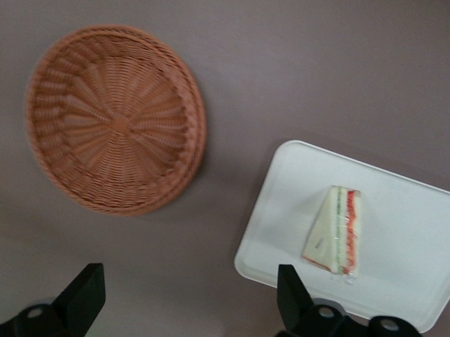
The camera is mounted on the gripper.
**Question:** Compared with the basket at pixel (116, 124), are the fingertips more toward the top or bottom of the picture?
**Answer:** The fingertips are nearer the bottom of the picture than the basket at pixel (116, 124).

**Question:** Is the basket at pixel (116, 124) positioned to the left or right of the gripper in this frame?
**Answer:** Left, as far as I can tell.

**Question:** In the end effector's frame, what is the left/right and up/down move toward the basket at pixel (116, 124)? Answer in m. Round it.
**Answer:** Go 0.15 m left and 0.08 m up.

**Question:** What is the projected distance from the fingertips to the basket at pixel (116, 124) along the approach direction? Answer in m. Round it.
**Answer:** Around 0.35 m to go.

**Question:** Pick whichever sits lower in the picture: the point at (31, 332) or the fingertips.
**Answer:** The point at (31, 332) is lower in the picture.

